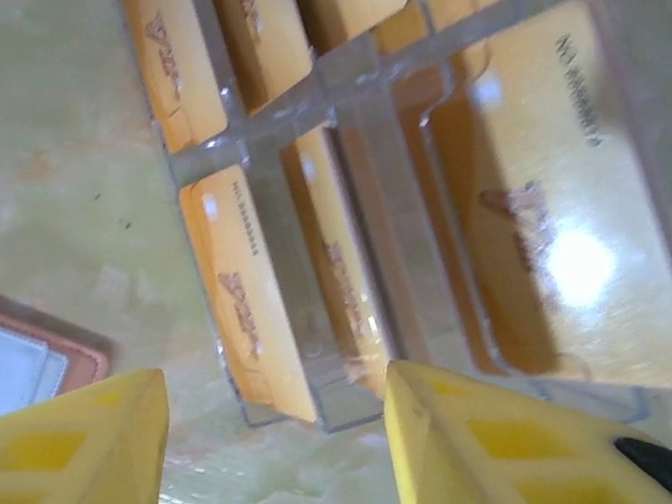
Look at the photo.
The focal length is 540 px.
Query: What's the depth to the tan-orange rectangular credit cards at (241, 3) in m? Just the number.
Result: 0.174
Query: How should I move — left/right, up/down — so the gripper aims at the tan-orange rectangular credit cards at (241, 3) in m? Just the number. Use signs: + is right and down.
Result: -0.010, -0.052
